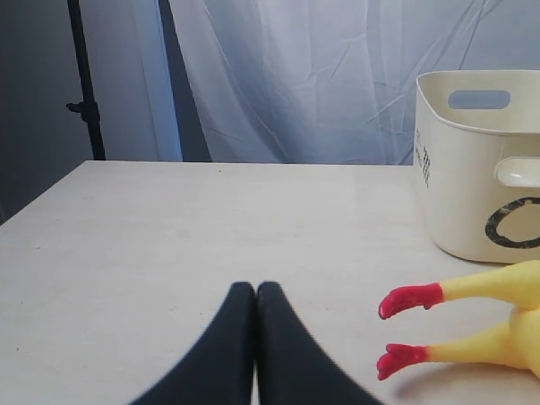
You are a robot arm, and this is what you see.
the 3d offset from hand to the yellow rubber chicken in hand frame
Looks like 182 millimetres to the right, 138 millimetres down and 158 millimetres forward.

